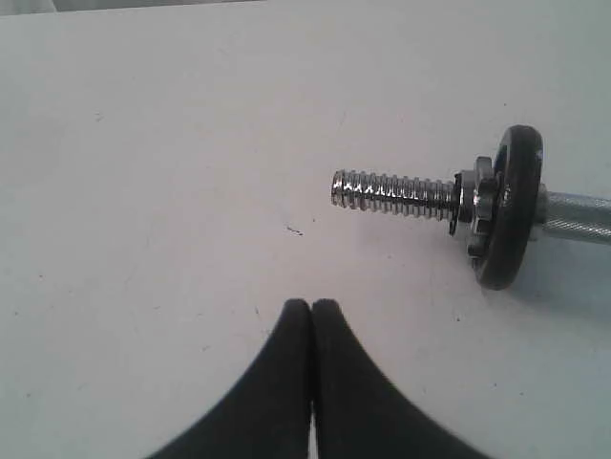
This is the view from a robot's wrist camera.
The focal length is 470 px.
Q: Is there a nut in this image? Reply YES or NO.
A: YES.
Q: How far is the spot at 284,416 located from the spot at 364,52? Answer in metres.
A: 0.469
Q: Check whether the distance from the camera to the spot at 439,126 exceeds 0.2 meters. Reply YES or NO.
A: YES.
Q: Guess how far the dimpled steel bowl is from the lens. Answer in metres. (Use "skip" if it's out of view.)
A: skip
